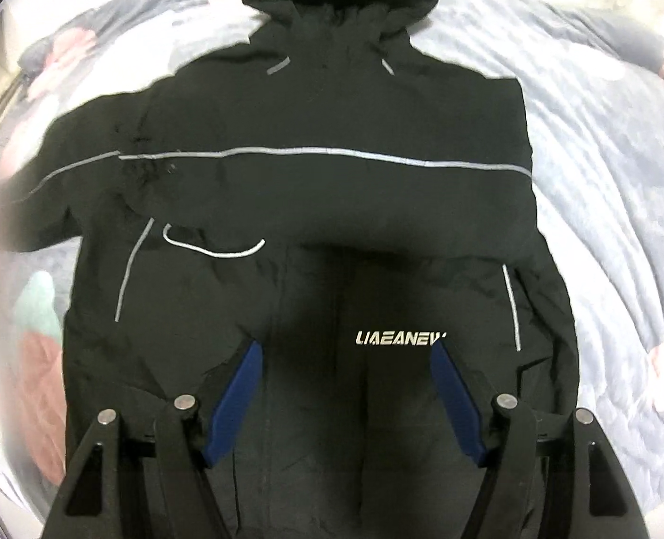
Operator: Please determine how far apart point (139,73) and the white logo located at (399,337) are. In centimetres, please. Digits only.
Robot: 48.4
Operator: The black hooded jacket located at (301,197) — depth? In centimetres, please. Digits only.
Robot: 22.4
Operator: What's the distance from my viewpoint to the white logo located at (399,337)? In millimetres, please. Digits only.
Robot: 192
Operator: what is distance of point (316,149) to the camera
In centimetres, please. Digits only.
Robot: 23.4
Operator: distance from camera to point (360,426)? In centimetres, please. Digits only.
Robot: 17.3
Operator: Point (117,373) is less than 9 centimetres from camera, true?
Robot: No
